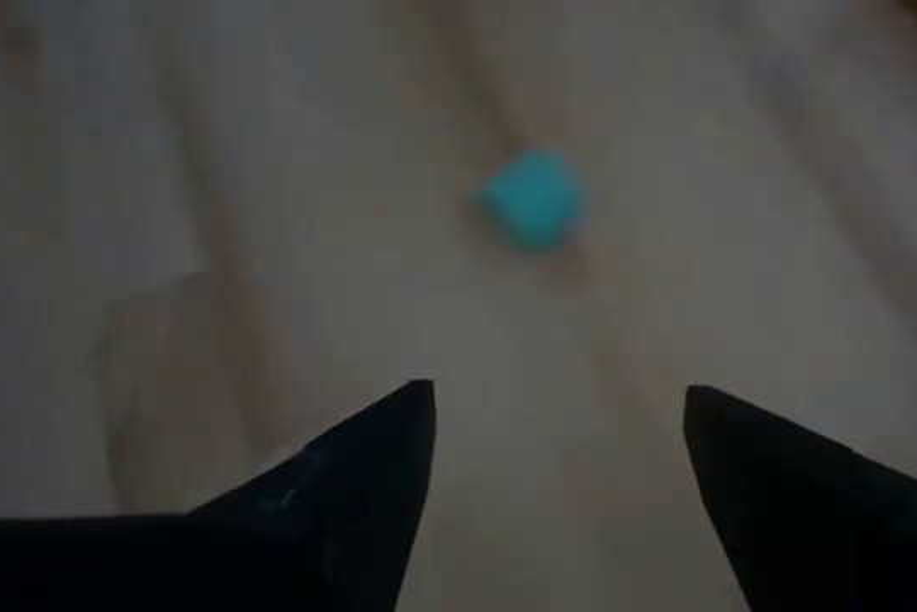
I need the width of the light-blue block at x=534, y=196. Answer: 36mm
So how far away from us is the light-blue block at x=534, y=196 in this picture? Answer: 218mm
